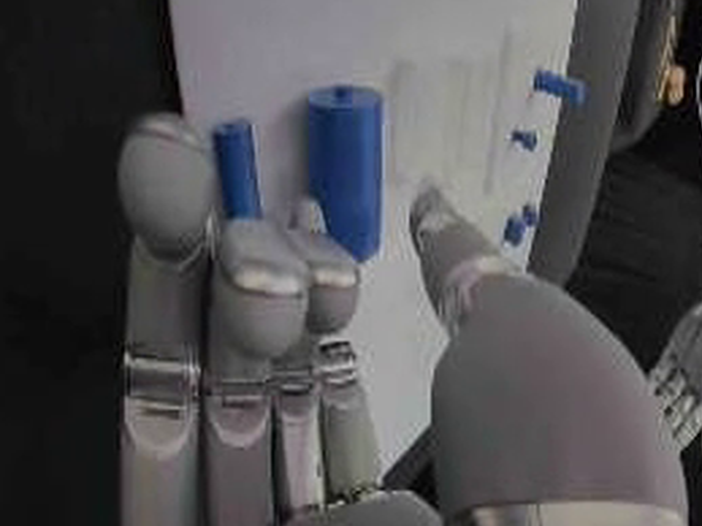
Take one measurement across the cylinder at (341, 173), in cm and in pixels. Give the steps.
Physical size ≈ 3.1 cm
Edge pixels: (307, 173), (383, 173)
Apparent size = 383 - 307 = 76 px
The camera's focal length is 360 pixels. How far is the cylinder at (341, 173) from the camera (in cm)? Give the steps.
Distance from the camera = focal length · physical size / apparent size = 360 · 3.1 / 76 = 14.7 cm
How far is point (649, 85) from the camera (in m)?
1.238
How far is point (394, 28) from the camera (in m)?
0.165
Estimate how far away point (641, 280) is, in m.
1.420
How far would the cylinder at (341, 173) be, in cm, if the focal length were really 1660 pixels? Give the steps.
Distance from the camera = focal length · physical size / apparent size = 1660 · 3.1 / 76 = 67.7 cm
